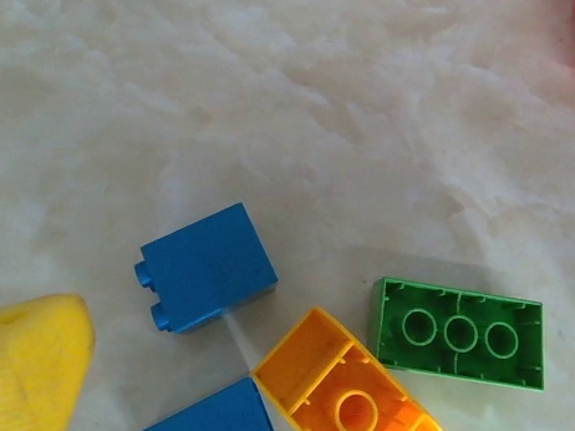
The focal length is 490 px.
in this photo, which way does the orange brick at (x=346, y=389) have to slide to end up at the green brick at (x=461, y=331): right or left? right
Determine whether the gripper fingers lie to the left or right of the blue brick at (x=205, y=267) in image coordinates. right
Which way in the image, up or down, should the robot move the orange brick at (x=346, y=389) to put it at the blue brick at (x=205, y=267)? up
